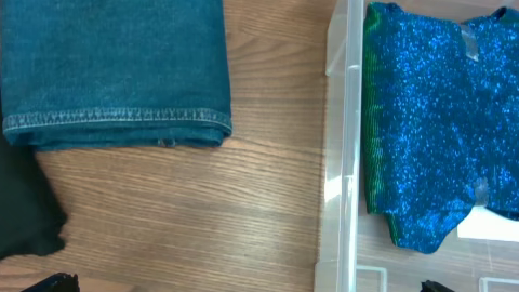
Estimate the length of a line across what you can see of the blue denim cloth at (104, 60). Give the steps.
Physical span ~ 20.6 cm
Endpoints: (1, 62), (225, 58)
Apparent span = sqrt((225 - 1)**2 + (62 - 58)**2) = 224 px
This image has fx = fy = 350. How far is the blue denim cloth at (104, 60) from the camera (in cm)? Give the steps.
Depth = focal length * physical span / apparent span = 350 * 20.6 / 224 = 32.2 cm
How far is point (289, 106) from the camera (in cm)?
38.3
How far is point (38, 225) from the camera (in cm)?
30.5
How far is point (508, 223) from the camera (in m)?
0.367
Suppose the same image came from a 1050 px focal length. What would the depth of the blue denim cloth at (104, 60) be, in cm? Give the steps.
Depth = focal length * physical span / apparent span = 1050 * 20.6 / 224 = 96.6 cm
